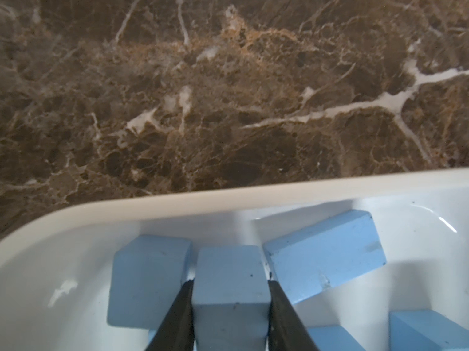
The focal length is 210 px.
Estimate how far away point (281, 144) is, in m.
0.13
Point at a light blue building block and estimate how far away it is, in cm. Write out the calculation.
Pixel: (231, 298)
Edges: (191, 302), (270, 299)
Apparent size = √((270 − 191)² + (302 − 299)²) = 79 px
True size ≈ 2.9 cm
Depth = focal length × true size / apparent size = 210 × 2.9 / 79 = 7.7 cm
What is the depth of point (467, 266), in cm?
12.7
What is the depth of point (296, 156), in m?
0.13
